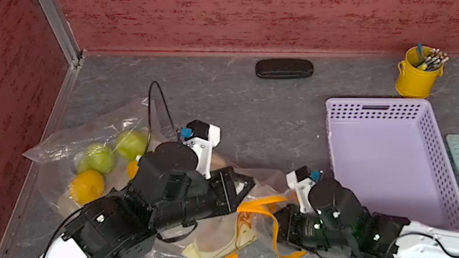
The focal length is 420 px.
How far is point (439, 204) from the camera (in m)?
0.94
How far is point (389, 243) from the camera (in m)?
0.60
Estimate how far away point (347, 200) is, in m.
0.64
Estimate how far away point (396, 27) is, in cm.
117.7
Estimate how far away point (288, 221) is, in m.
0.71
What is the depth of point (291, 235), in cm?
70.4
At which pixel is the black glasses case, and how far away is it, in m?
(271, 67), 1.181 m
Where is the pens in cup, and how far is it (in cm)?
(429, 58), 99.7 cm
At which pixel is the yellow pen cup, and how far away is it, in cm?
(416, 75), 107.5 cm
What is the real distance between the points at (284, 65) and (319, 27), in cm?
14.6
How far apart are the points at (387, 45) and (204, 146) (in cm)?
77.6
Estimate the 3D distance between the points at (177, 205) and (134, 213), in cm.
5.7
